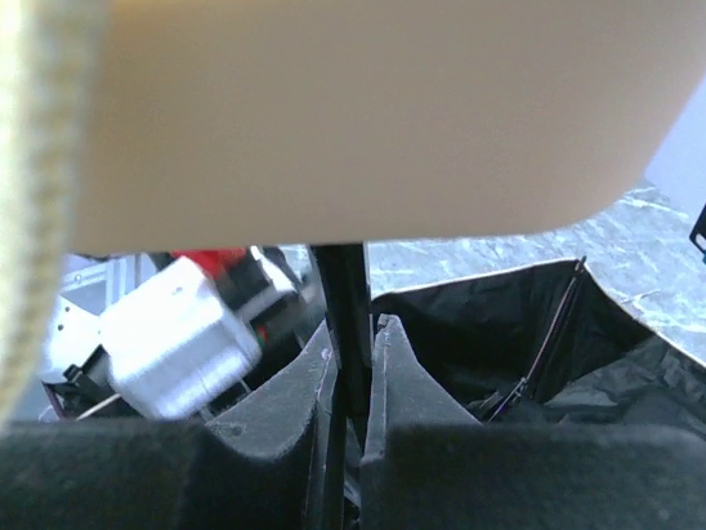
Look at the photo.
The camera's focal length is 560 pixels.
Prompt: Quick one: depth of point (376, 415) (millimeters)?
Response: 83 millimeters.

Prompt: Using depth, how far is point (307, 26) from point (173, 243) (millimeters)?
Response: 33 millimeters.

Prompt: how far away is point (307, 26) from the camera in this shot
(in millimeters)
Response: 48 millimeters.

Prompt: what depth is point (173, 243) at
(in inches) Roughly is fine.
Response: 3 inches.

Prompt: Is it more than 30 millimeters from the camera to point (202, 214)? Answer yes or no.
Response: Yes.

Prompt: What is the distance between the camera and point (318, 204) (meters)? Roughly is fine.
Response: 0.07 meters.

